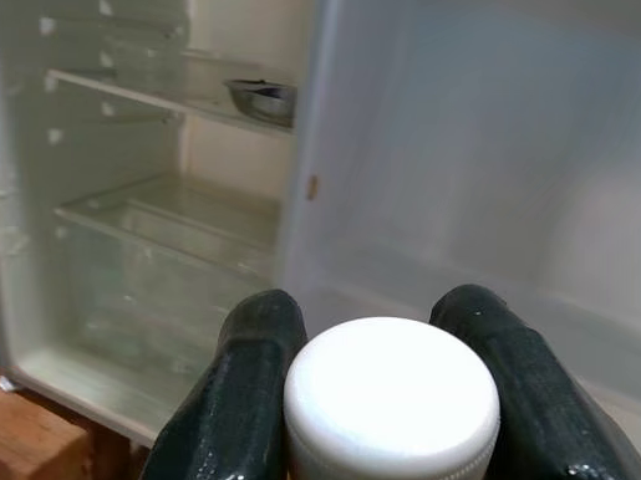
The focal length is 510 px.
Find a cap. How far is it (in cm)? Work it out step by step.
Location: (393, 410)
Edge pixels: (286, 423), (493, 443)
Size in the image = √((493 − 286)² + (443 − 423)²) = 208 px
Physical size ≈ 2.5 cm
Distance = focal length × physical size ÷ size in the image = 510 × 2.5 ÷ 208 = 6.1 cm
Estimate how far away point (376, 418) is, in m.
0.060
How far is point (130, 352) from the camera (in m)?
0.780
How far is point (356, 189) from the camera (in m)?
0.355
